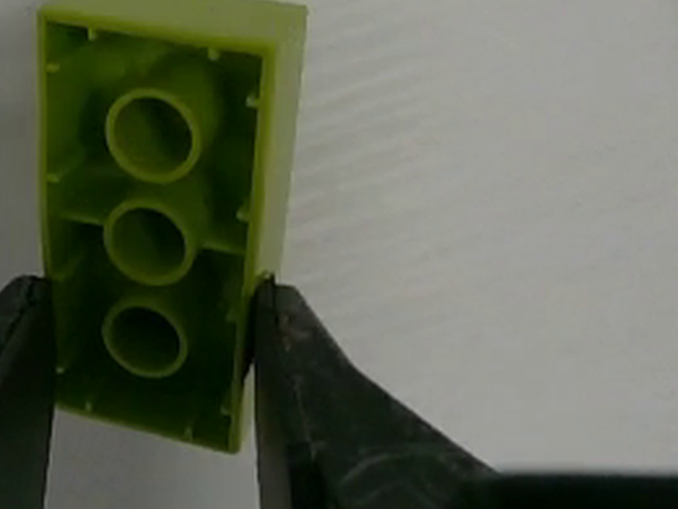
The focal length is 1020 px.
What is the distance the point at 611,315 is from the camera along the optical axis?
0.213 m

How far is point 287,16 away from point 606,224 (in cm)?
9.5

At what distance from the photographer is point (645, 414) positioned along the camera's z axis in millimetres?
224

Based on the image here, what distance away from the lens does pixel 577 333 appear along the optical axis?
21.3 cm

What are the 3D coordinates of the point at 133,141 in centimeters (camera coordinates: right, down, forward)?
(-2.7, -1.5, 13.1)

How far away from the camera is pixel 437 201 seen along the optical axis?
194 mm

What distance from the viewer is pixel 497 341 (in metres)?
0.208

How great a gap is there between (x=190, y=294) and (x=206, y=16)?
0.040 meters

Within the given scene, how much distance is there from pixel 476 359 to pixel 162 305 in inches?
3.40

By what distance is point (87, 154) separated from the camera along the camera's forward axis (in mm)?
138

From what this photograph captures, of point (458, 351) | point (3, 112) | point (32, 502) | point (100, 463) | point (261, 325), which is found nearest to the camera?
point (32, 502)

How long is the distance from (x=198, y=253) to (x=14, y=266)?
0.180ft

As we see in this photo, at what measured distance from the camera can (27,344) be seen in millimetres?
110

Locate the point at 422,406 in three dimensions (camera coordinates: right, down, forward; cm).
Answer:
(1.6, 3.0, 20.8)

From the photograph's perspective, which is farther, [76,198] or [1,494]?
[76,198]

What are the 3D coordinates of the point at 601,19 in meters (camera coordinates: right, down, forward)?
(0.047, -0.043, 0.191)

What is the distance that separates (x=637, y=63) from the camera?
0.643 feet

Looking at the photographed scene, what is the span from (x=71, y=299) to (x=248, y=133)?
0.117 ft

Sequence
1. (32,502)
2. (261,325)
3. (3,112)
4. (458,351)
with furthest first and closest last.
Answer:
(458,351) > (3,112) > (261,325) > (32,502)

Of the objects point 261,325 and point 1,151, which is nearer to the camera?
point 261,325

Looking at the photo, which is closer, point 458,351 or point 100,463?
point 100,463

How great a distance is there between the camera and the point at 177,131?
0.135 metres
